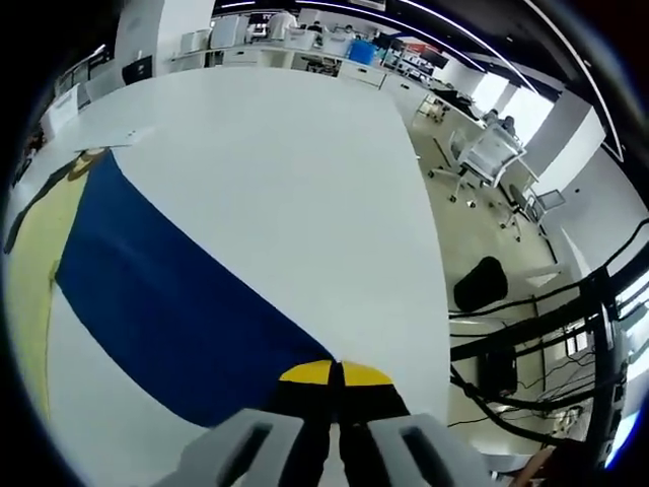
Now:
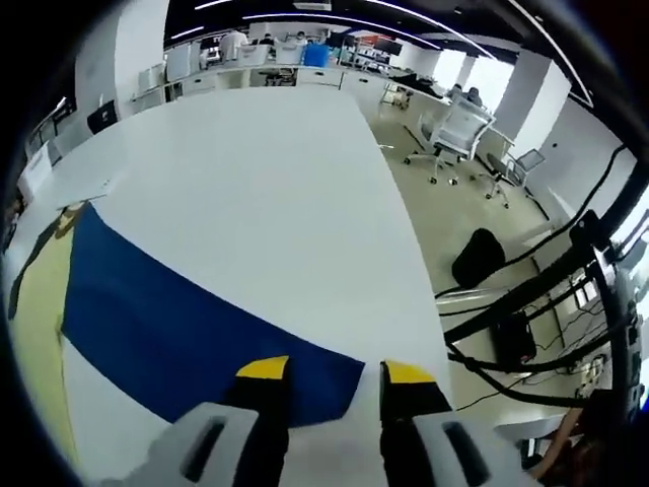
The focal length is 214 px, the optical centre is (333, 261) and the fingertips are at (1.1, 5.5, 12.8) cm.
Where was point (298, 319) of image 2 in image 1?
[308, 311]
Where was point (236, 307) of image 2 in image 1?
[246, 286]
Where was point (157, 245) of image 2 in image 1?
[174, 207]
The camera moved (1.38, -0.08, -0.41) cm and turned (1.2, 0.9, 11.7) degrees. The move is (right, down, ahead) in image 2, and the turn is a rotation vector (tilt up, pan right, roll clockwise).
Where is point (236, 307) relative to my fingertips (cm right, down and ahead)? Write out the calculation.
In image 1: (246, 286)
Lens distortion: too large to triangulate
Depth: about 13.6 cm
Right of the camera: about -6.7 cm
Down from the camera: about 3.3 cm
Offset = (right, down, depth) - fingertips = (-6.7, 3.3, 13.6) - (1.1, 5.5, 12.8) = (-7.8, -2.2, 0.8) cm
Would the fingertips close on that exact spot? no
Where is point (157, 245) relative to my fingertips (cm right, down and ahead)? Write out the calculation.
In image 1: (174, 207)
Lens distortion: too large to triangulate
Depth: about 15.0 cm
Right of the camera: about -16.4 cm
Down from the camera: about -1.5 cm
Offset = (right, down, depth) - fingertips = (-16.4, -1.5, 15.0) - (1.1, 5.5, 12.8) = (-17.5, -7.0, 2.2) cm
Would the fingertips close on that exact spot? no
